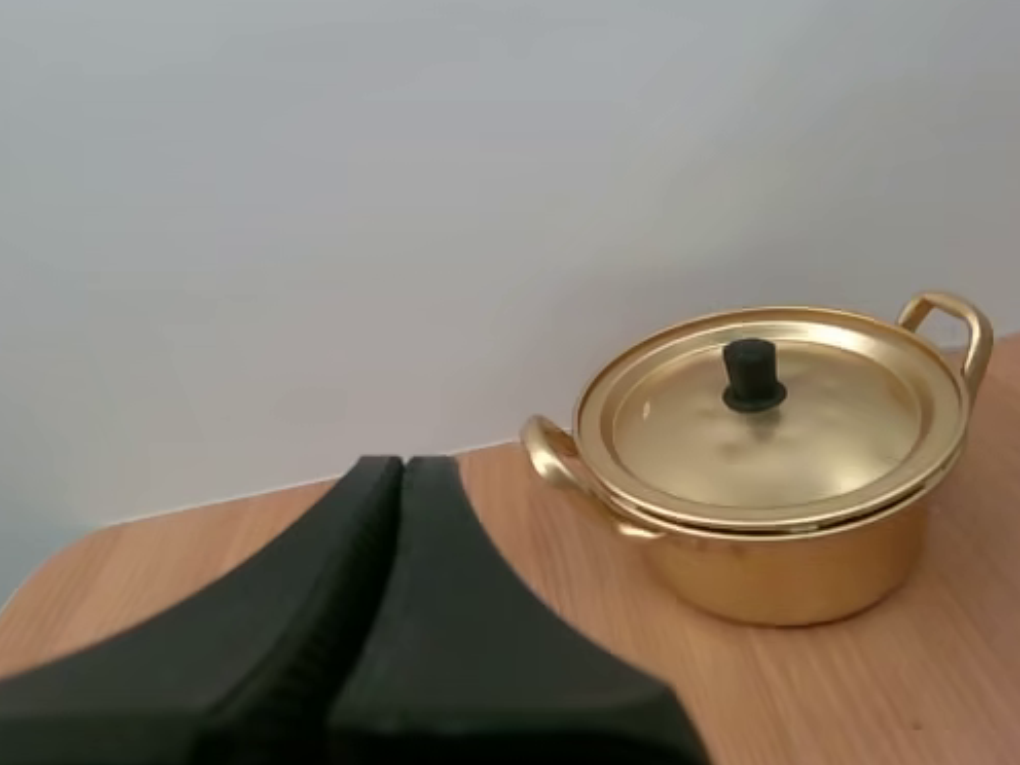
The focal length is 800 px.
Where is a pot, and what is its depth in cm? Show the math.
Pixel: (774, 447)
Endpoints: (556, 487), (963, 449)
Span in pixels = sqrt((963 - 556)**2 + (487 - 449)**2) = 409 px
Real span ~ 16.1 cm
Depth = focal length * real span / span in pixels = 800 * 16.1 / 409 = 31.5 cm
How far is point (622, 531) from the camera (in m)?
0.34
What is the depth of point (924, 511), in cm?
32.0
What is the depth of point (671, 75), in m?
0.43
